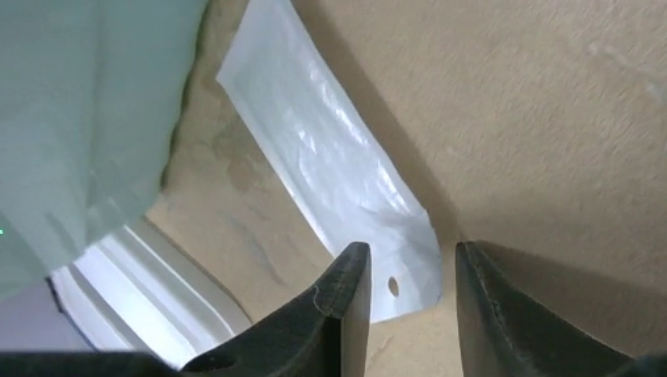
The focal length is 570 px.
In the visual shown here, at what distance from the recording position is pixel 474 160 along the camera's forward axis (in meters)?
0.134

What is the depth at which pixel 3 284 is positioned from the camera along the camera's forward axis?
22.9 cm

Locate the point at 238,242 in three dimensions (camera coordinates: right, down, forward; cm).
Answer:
(-4.0, 2.3, 25.4)

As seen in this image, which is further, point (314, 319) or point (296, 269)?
point (296, 269)

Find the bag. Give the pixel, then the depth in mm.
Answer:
(339, 166), 168 mm

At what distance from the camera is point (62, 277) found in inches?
19.29

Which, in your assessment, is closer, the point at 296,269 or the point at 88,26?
the point at 88,26

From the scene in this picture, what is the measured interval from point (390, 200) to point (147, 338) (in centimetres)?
26.2

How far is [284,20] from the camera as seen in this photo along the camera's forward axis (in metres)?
0.162

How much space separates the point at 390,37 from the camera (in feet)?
0.455

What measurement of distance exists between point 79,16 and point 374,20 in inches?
2.90

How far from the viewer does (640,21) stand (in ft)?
0.304

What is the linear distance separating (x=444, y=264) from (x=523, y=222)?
3.3 centimetres

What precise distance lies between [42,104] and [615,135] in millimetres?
146

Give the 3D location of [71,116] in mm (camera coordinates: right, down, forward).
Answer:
(-76, -21, 181)

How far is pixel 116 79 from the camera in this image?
0.183 metres

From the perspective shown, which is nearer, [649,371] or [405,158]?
[649,371]

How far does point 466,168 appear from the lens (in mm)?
137
